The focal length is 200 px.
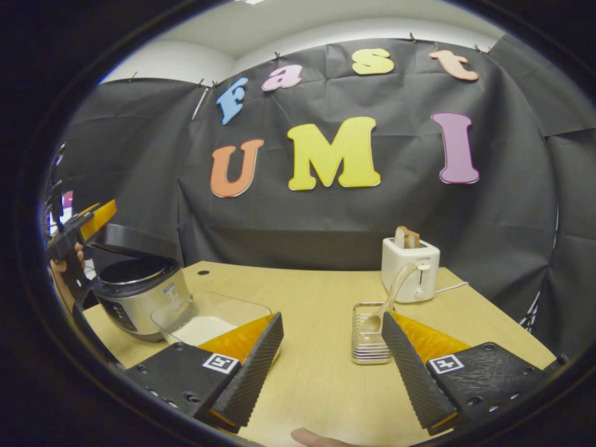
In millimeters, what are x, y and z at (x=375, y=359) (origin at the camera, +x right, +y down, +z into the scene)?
(114, 245, 239)

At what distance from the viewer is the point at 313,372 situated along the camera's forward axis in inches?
9.45

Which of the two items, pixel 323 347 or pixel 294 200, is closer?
pixel 323 347

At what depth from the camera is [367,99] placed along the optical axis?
0.643 metres

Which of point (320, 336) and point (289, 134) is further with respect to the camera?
point (289, 134)

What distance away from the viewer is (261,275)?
0.767 m

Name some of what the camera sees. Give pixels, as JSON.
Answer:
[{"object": "wire chopstick holder", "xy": [368, 335]}, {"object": "light wooden spoon", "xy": [386, 302]}]

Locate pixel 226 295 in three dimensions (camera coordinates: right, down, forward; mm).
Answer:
(-235, 249, 583)

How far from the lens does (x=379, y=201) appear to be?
2.130ft

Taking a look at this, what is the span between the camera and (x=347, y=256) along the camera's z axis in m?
0.738

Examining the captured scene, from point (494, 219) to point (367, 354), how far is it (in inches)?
26.52

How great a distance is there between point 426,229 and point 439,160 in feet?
0.911

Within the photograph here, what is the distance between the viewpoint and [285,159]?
2.671 ft

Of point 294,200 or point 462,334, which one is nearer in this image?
point 462,334

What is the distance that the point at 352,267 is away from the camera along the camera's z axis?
744 mm

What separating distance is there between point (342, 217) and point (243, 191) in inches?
18.42

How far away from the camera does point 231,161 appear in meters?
0.939

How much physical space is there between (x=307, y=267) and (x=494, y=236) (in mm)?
753
